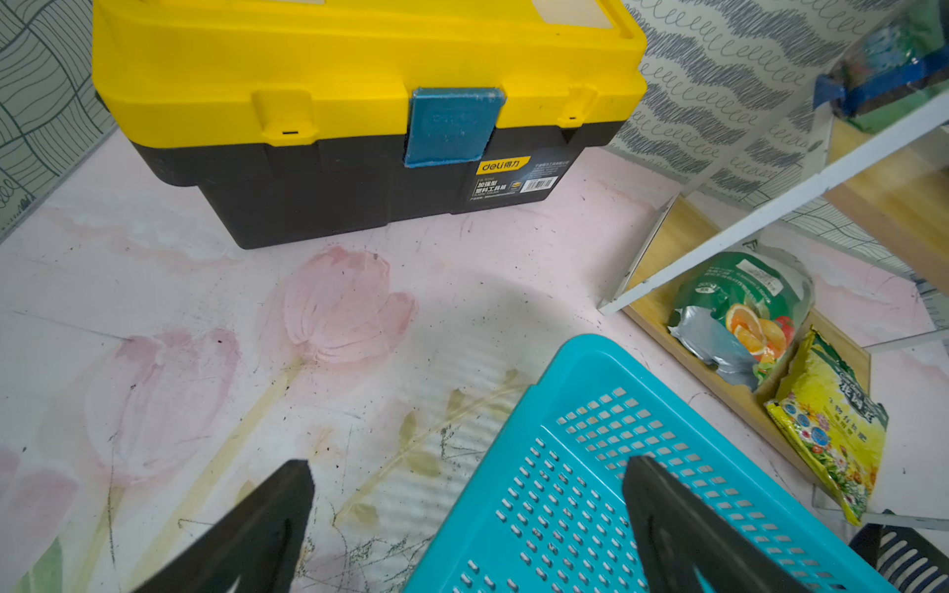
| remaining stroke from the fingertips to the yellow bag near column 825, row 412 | 17 centimetres |
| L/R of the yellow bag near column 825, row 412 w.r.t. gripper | Right |
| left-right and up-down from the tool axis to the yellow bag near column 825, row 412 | Right 34 centimetres and down 15 centimetres |
